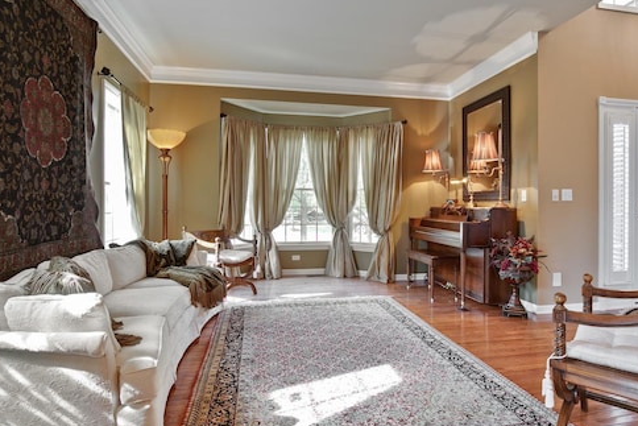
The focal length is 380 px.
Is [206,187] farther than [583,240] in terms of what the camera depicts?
Yes

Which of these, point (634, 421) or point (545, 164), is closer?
point (634, 421)

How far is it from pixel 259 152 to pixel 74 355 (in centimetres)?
433

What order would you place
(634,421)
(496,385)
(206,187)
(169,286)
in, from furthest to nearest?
(206,187) > (169,286) > (496,385) > (634,421)

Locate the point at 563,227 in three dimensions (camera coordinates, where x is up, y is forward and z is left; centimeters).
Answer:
(-14, 376, -246)

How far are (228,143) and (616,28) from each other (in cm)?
463

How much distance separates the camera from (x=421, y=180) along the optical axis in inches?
217

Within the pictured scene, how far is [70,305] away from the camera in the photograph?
163cm

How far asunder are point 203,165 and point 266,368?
10.5 feet

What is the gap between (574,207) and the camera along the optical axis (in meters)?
3.78

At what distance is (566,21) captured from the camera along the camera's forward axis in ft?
11.6

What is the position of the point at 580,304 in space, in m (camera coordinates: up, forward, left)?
(-0.93, 3.83, -2.69)

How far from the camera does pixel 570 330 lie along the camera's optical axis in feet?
10.9

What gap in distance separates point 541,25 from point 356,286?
140 inches

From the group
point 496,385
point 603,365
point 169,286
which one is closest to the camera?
point 603,365

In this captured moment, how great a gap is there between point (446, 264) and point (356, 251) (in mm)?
1539

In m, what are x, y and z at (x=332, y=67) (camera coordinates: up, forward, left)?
(1.81, 4.78, -0.18)

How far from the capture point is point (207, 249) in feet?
14.9

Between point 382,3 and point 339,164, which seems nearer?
point 382,3

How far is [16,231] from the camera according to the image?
224 cm

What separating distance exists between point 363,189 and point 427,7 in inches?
116

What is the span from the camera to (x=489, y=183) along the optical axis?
448 cm

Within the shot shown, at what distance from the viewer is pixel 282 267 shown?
5919 mm
